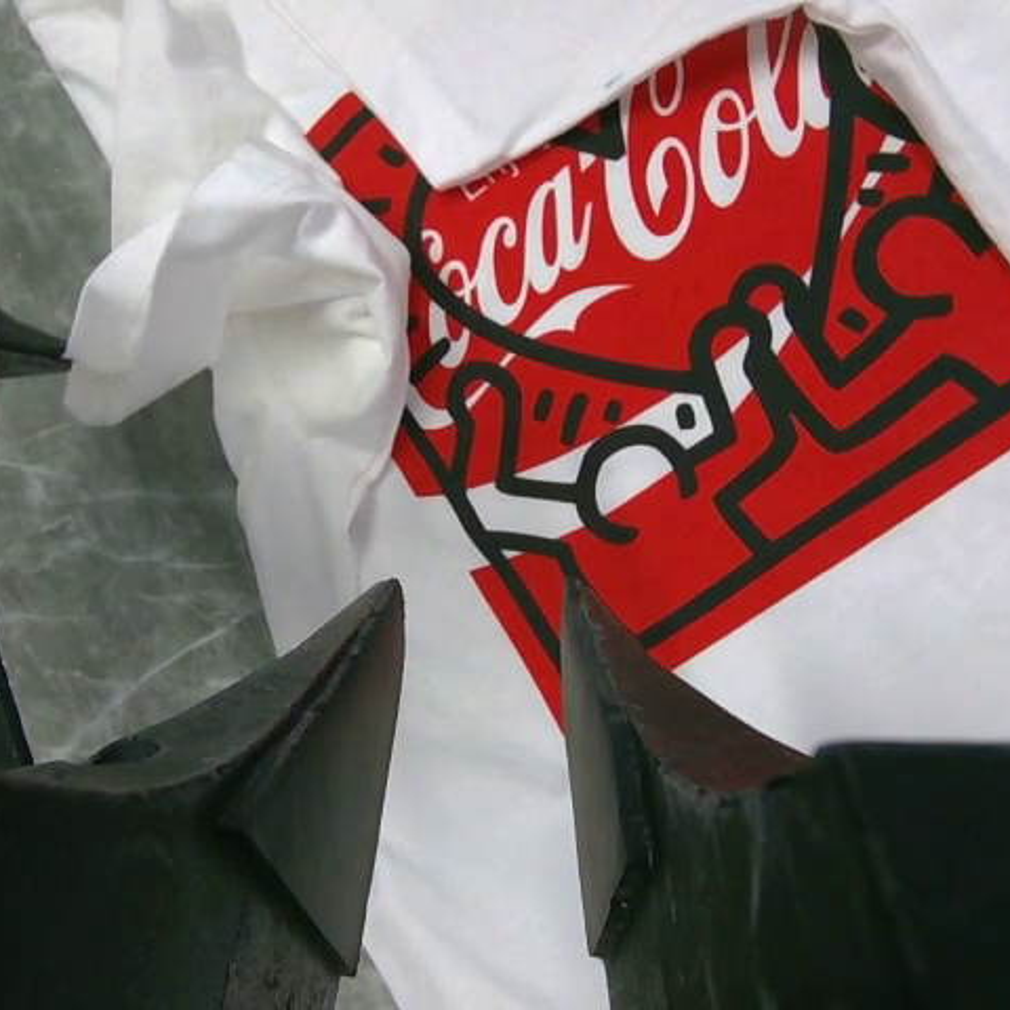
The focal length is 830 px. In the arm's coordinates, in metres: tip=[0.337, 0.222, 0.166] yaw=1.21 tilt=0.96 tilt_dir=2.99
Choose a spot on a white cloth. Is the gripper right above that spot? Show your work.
White cloth: at (994, 615)
Spot straight below the gripper: (622, 574)
Gap right in the image ≈ 0.117 m
Gap up in the image ≈ -0.012 m
Image right, in the arm's axes = (cos(yaw), sin(yaw)) = (cos(1.21), sin(1.21)) = (0.353, 0.936)
Image up, in the arm's axes = (-sin(yaw), cos(yaw)) = (-0.936, 0.353)
Move = gap right × image right + gap up × image up = 0.117 × (0.353, 0.936) + (-0.012) × (-0.936, 0.353) = (0.053, 0.105) m
Goal = tip + move = (0.337, 0.222) + (0.053, 0.105) = (0.390, 0.327) m
Length of the move = √(0.053² + 0.105²) = 0.118 m
Lined up (within 0.02 m)? 0.118 ≥ 0.02, so no
